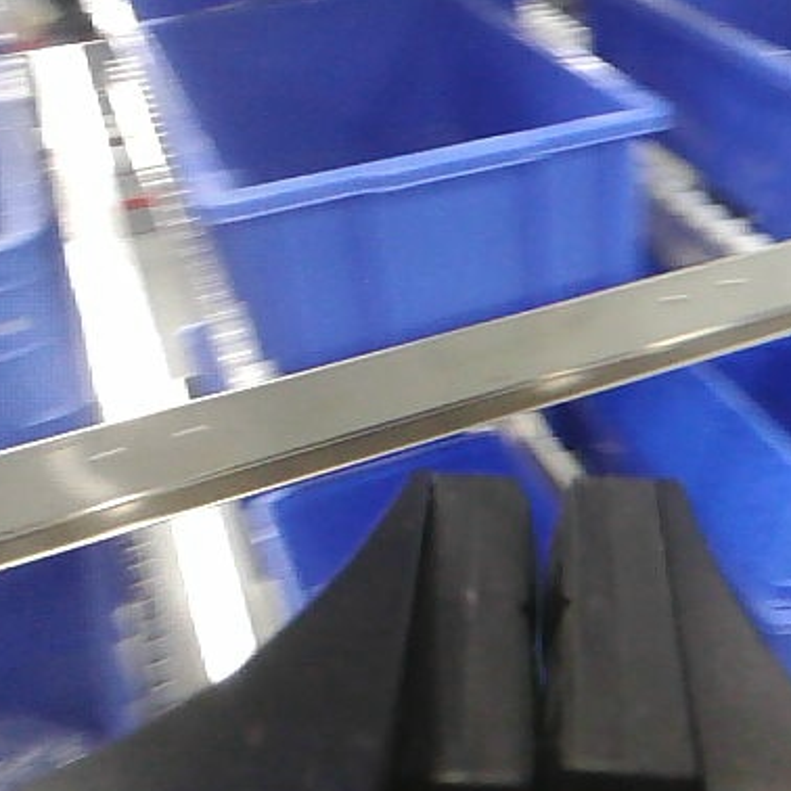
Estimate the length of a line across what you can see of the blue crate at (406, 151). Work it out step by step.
True size ≈ 35.5 cm
Edges: (189, 205), (640, 93)
Size in pixels = √((640 - 189)² + (205 - 93)²) = 465 px
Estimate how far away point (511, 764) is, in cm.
7.9
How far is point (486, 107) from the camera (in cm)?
106.8
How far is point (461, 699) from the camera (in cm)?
8.5
